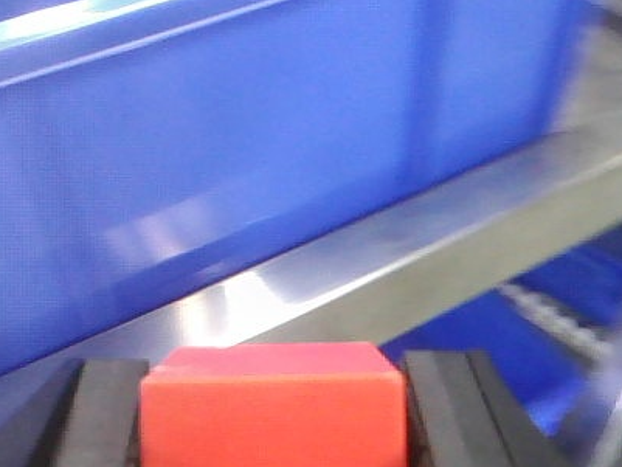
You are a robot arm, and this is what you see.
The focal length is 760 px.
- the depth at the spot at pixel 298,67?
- 319mm
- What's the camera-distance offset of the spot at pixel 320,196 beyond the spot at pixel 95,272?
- 55mm
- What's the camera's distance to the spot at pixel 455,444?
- 93mm
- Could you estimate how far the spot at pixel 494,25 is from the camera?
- 378mm
